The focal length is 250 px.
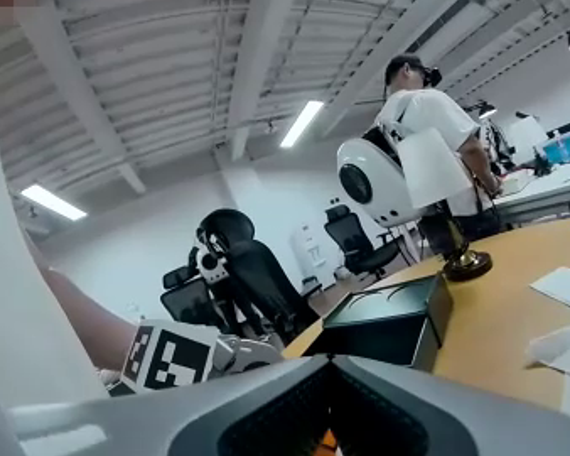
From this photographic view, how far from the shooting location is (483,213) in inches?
32.66

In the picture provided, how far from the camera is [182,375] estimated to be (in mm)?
184

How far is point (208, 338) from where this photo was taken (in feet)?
0.662

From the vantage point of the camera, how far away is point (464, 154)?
0.770m

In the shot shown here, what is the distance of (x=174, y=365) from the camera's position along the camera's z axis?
18.8 cm

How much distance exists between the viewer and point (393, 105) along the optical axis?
862 mm

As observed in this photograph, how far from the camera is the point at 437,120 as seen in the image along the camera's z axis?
748 millimetres

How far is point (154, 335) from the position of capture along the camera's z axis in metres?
0.199

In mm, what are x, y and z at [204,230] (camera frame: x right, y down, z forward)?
(-393, 11, 1259)

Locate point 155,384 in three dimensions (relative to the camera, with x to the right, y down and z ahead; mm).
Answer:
(-106, 120, 178)

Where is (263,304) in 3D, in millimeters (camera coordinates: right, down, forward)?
(-100, 341, 1123)

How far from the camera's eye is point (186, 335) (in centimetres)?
20.1
